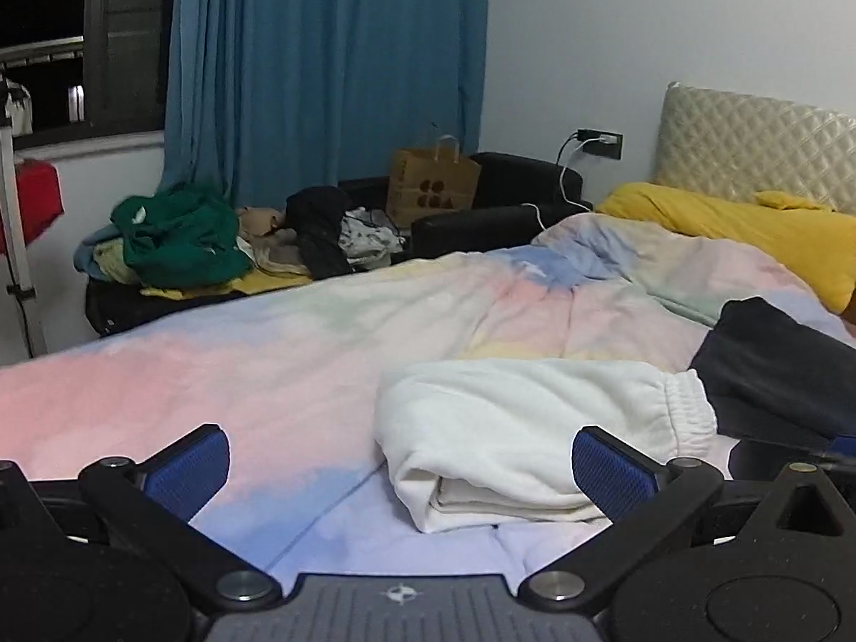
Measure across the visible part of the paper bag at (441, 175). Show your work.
Physical span ≈ 37.9 cm
Edges: (387, 194), (477, 164)
Apparent span = √((477 - 387)² + (194 - 164)²) = 95 px
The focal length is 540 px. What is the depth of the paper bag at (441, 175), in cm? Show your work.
Depth = focal length · physical span / apparent span = 540 · 37.9 / 95 = 215.4 cm
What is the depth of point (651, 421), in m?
0.533
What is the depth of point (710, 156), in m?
1.433
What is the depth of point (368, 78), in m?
2.054
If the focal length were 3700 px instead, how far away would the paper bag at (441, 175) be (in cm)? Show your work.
Depth = focal length · physical span / apparent span = 3700 · 37.9 / 95 = 1476.1 cm
